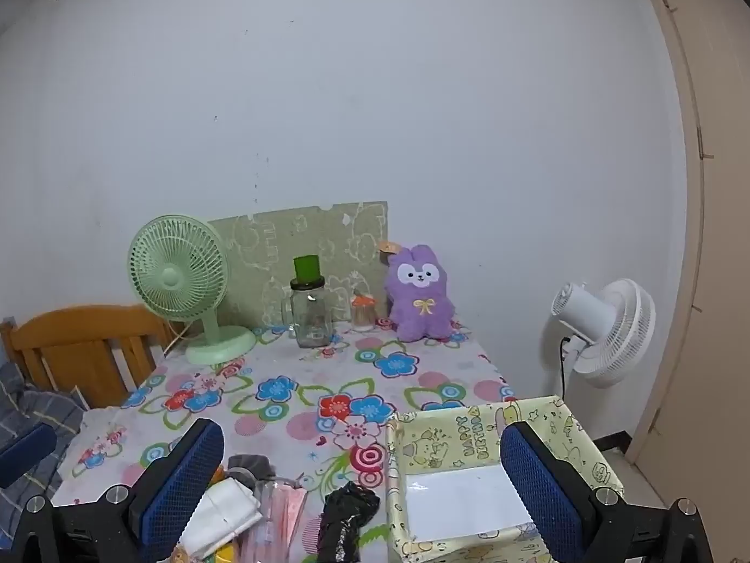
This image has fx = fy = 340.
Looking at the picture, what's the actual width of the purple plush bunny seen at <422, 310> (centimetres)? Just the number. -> 12
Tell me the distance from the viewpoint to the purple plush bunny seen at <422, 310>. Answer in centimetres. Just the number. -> 69
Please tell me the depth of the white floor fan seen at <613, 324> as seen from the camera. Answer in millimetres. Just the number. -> 645
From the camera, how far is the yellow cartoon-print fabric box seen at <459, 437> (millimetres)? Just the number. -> 335
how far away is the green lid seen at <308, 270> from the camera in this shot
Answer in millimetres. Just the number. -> 665
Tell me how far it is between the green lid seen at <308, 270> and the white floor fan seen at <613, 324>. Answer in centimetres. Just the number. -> 73
